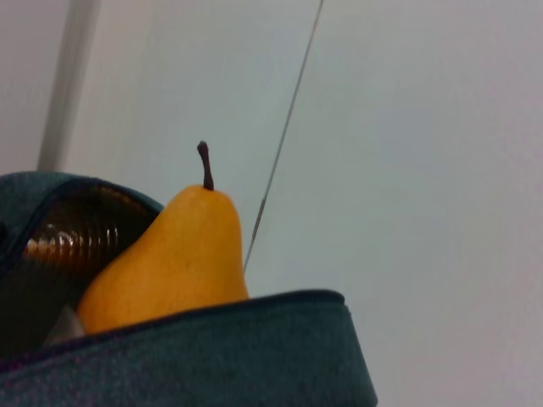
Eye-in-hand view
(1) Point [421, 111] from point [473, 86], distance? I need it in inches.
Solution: roughly 1.6in
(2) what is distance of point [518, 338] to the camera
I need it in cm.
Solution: I'd estimate 31.1cm.
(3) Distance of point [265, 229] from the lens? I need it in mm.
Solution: 496mm from the camera.
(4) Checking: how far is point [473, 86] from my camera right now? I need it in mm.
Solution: It's about 319mm away.
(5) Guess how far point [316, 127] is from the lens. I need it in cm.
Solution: Somewhere near 42.9cm.
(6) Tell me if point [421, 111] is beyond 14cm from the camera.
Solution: Yes
